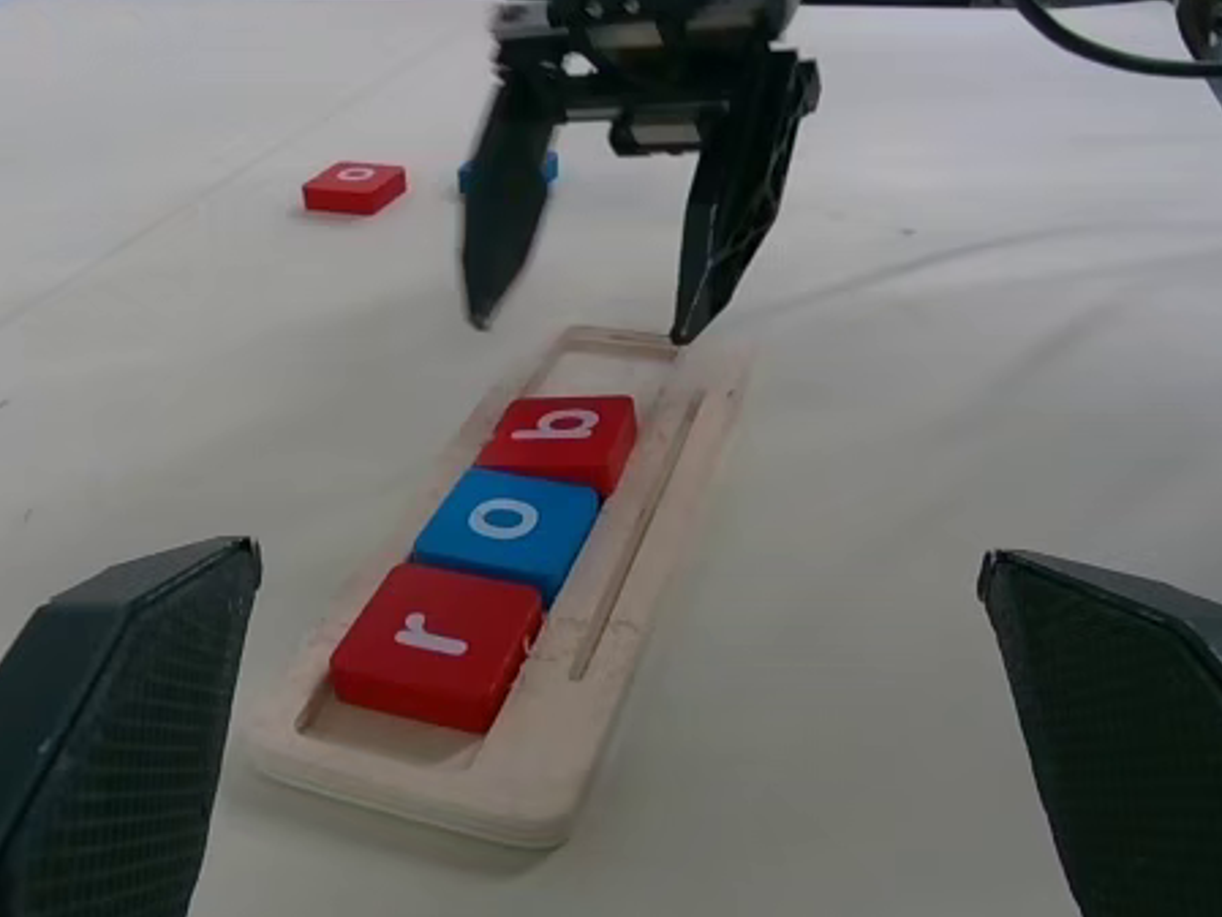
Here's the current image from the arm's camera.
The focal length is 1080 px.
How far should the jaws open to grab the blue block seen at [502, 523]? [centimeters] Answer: 3.2 cm
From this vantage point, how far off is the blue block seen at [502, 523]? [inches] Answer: 9.0 in
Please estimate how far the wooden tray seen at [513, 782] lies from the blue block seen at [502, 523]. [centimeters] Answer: 6.4 cm
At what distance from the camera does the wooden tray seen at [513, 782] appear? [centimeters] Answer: 18.1 cm
